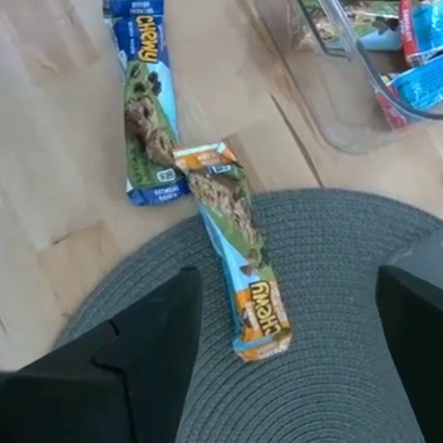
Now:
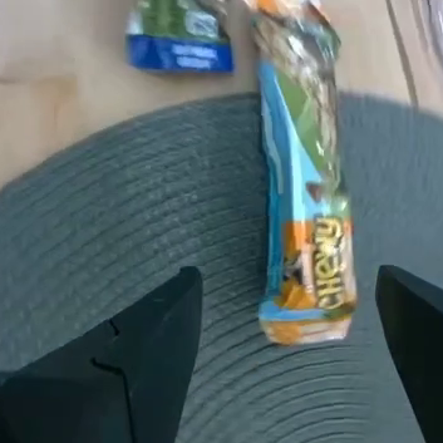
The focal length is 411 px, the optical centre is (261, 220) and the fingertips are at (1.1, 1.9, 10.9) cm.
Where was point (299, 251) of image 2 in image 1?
[244, 308]
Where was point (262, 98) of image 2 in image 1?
[206, 217]
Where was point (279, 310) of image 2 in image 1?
[243, 343]
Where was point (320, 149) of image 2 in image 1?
[244, 243]
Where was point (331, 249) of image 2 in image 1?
[264, 300]
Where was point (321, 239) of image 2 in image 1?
[257, 296]
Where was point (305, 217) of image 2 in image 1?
[243, 287]
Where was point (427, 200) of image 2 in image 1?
[328, 247]
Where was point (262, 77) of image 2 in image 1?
[200, 209]
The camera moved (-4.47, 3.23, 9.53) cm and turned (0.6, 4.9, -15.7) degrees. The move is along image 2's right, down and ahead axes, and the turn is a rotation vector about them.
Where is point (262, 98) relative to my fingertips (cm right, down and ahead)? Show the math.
Match in image 1: (206, 217)
Lens distortion: small
Corrected for the turn = (206, 217) rotated by (-0.6, -4.9, 15.7) degrees = (173, 201)
Disparity in y = 201 - 98 = 103 px
Pixels from centre = 201 - 220 = -19 px
Depth = (focal length · move down - pixels from centre · move ahead) / disparity = (411 · 3.23 - (-19) · 9.53) / 103 = (1327.53 - (-181.07)) / 103 = 1508.6 / 103 = 14.6 cm
Right of the camera = (x - centre x) · depth / focal length = (262 - 261) · 14.6 / 411 = 0.0 cm
Down from the camera = (y - centre y) · depth / focal length = (98 - 220) · 14.6 / 411 = -4.3 cm
Offset = (right, down, depth) - fingertips = (0.0, -4.3, 14.6) - (1.1, 1.9, 10.9) = (-1.1, -6.2, 3.7) cm
Would the fingertips close on that exact spot? no
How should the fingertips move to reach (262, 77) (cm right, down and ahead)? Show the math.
Match in image 1: (200, 209)
Lens distortion: small
Corrected for the turn = (200, 209) rotated by (-0.6, -4.9, 15.7) degrees = (169, 192)
Disparity in y = 192 - 77 = 115 px
Pixels from centre = 192 - 220 = -28 px
Depth = (focal length · move down - pixels from centre · move ahead) / disparity = (411 · 3.23 - (-28) · 9.53) / 115 = (1327.53 - (-266.84)) / 115 = 1594.37 / 115 = 13.9 cm
Right of the camera = (x - centre x) · depth / focal length = (262 - 261) · 13.9 / 411 = 0.0 cm
Down from the camera = (y - centre y) · depth / focal length = (77 - 220) · 13.9 / 411 = -4.8 cm
Offset = (right, down, depth) - fingertips = (0.0, -4.8, 13.9) - (1.1, 1.9, 10.9) = (-1.1, -6.7, 3.0) cm
Would the fingertips close on that exact spot? no
